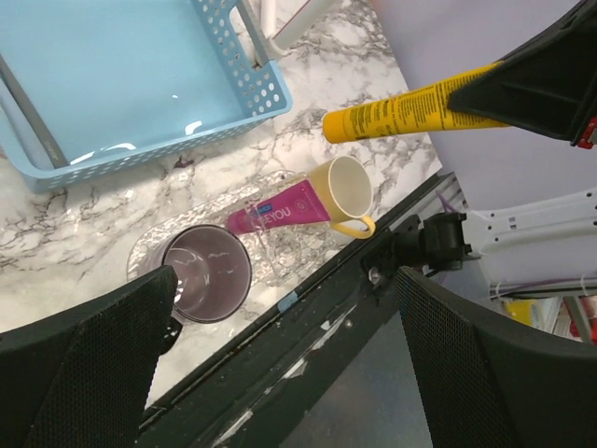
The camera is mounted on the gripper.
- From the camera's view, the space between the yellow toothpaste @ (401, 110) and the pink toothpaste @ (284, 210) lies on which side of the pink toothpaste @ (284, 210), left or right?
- right
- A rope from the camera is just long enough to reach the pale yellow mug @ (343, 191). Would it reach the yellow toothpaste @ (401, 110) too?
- yes
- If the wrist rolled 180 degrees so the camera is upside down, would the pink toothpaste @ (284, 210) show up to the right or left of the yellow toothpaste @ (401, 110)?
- right
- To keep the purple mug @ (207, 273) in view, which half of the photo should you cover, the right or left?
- right
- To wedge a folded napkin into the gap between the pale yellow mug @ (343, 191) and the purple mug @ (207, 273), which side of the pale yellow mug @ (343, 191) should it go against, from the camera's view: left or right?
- left
